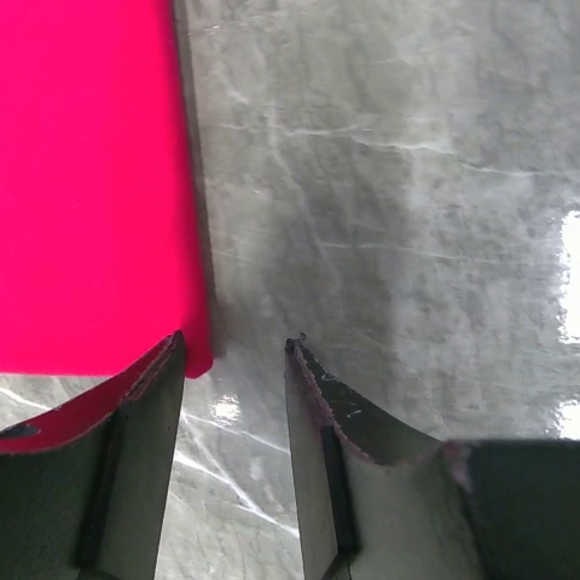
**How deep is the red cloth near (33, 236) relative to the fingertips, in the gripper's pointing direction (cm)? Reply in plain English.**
The gripper's remaining advance to be level with the red cloth near (33, 236) is 4.5 cm.

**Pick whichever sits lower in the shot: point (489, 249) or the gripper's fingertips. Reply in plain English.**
The gripper's fingertips are lower in the shot.

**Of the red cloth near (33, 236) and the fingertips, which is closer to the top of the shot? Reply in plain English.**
The red cloth near (33, 236) is nearer the top of the shot than the fingertips.

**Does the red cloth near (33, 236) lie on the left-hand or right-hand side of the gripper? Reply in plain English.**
To center on the red cloth near (33, 236), the arm must translate left.

